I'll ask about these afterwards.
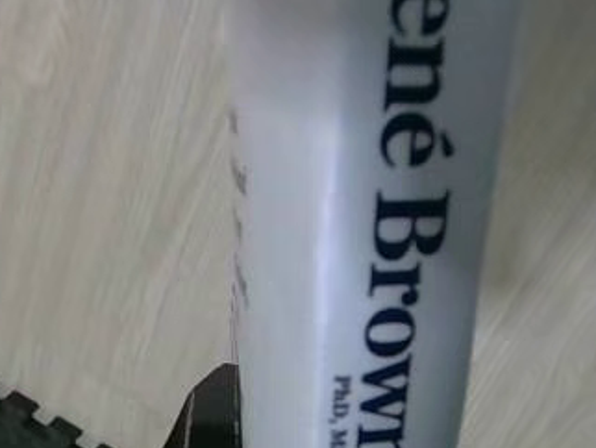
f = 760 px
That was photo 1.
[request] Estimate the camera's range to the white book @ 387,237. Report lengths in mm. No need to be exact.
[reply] 54
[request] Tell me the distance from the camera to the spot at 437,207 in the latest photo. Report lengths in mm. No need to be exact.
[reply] 54
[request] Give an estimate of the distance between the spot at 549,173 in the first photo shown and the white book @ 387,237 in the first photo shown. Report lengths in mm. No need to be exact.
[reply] 471
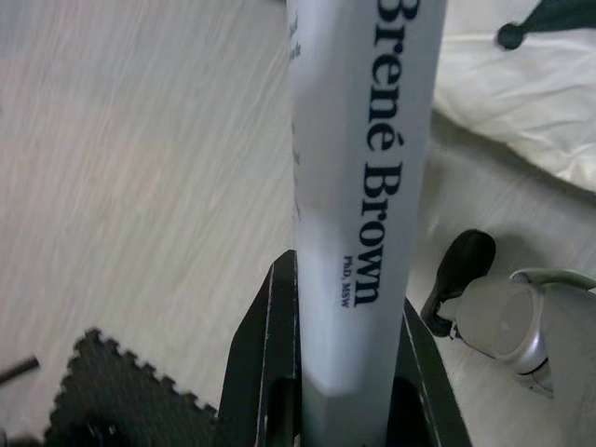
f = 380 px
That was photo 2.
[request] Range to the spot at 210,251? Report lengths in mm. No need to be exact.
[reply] 747
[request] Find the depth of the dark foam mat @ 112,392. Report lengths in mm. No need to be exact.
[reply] 836
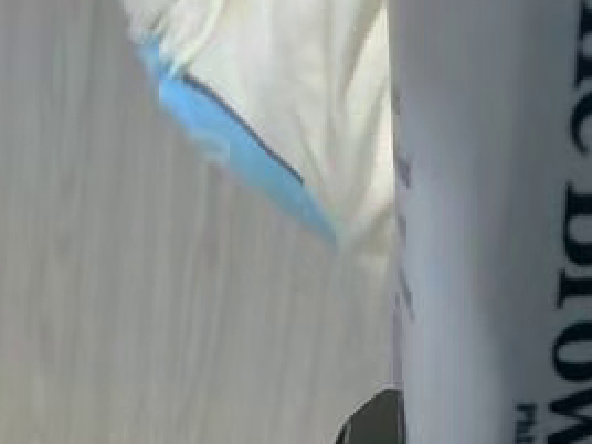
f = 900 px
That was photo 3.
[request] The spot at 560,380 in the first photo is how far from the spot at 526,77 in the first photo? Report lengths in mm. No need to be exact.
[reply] 204
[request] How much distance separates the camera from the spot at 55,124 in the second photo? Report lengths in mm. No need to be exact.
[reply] 842
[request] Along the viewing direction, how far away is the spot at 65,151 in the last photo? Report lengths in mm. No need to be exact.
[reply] 777
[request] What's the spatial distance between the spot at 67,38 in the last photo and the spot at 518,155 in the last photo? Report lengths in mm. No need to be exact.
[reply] 770
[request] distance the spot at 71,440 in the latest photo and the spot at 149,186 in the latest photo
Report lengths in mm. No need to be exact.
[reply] 227
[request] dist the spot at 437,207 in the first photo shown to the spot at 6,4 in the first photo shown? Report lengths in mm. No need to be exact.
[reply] 604
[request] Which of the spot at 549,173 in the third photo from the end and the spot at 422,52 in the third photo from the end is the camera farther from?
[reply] spot at 549,173 in the third photo from the end
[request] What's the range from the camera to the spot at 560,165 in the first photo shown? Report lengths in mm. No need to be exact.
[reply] 494
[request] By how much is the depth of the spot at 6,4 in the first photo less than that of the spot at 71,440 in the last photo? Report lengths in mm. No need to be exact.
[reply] 190
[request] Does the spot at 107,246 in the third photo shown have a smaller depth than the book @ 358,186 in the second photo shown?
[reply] no
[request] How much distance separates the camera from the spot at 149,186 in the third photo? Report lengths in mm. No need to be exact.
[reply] 748
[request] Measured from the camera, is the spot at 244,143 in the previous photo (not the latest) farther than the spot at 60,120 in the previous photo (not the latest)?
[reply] no
